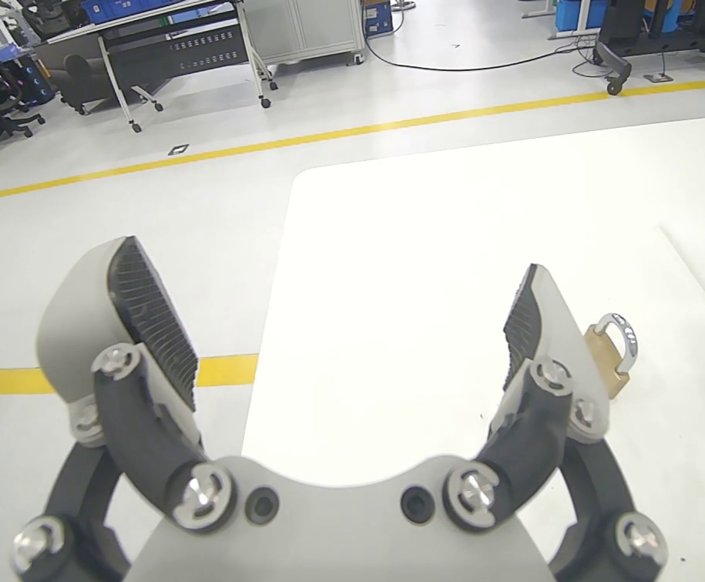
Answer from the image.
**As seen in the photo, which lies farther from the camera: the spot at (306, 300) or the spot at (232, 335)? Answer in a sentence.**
In terms of distance to the camera, between the spot at (306, 300) and the spot at (232, 335) the larger belongs to the spot at (232, 335).

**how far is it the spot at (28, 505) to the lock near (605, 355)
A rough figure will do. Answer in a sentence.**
The spot at (28, 505) and the lock near (605, 355) sit about 1.5 meters from each other.

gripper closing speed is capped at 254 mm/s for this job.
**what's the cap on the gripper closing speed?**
the gripper closing speed is capped at 254 mm/s.

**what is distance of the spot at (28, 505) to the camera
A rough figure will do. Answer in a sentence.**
The range from the camera to the spot at (28, 505) is 1.1 meters.

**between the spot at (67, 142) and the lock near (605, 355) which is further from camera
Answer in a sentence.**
Between the spot at (67, 142) and the lock near (605, 355), the more distant from the lens is the spot at (67, 142).

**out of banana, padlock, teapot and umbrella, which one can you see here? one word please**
padlock

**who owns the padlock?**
i can't tell who owns the padlock from a photo.

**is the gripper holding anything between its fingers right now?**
no, it's empty

